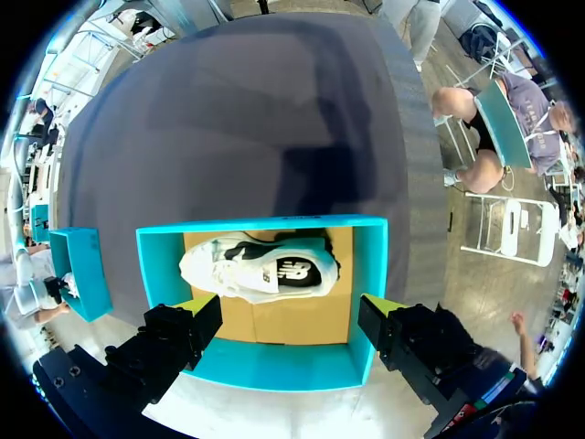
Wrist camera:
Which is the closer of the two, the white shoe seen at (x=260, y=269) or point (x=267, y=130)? The white shoe seen at (x=260, y=269).
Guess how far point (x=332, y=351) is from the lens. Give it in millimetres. Approx. 349 mm.
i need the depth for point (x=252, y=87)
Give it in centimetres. Approx. 34.7 cm.
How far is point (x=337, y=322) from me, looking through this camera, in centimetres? Approx. 36.9 cm.
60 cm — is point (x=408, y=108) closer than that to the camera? Yes.
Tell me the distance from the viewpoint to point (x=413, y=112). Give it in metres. Approx. 0.331 m.
